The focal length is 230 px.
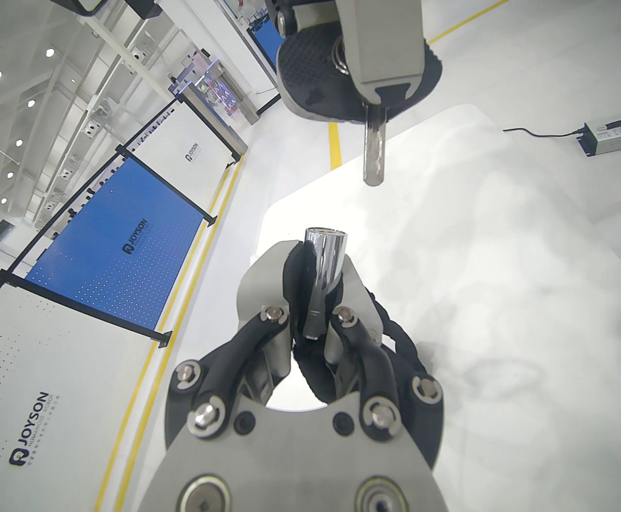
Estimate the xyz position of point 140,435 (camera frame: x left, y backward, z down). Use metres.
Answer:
(1.101, -1.530, 1.228)

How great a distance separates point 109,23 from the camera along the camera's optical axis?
3.135 meters

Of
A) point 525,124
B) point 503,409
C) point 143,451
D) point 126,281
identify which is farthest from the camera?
point 126,281

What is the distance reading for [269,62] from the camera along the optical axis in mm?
4192

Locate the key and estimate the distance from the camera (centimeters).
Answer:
(373, 154), 8.4 centimeters

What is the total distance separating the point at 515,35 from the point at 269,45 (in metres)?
3.951

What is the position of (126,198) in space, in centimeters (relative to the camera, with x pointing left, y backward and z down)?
(160.9, -211.9, -58.5)

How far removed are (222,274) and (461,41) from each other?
289.1cm

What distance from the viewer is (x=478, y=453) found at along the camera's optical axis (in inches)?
8.41

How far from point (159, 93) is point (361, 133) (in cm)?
390.7

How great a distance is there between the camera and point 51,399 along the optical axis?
1.378m

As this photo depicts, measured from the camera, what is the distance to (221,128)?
356.2cm

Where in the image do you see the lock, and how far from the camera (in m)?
(327, 252), 0.099 m

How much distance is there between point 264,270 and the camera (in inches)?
3.92

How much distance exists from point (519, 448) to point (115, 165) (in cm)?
296.0

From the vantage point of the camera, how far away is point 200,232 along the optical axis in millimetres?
2905

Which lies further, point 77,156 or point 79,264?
point 77,156

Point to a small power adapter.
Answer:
(601,136)

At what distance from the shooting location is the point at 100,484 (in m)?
1.445

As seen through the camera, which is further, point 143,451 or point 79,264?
point 79,264
